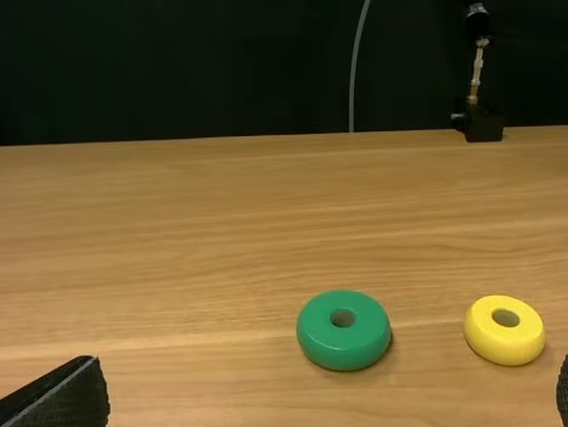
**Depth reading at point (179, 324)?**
12.7 in.

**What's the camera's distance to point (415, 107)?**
27.1 in.

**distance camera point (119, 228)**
17.0 in.

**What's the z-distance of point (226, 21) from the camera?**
24.6 in.

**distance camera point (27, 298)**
13.9 in.

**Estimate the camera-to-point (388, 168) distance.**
20.3 in.

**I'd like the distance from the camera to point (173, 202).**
18.4 in.

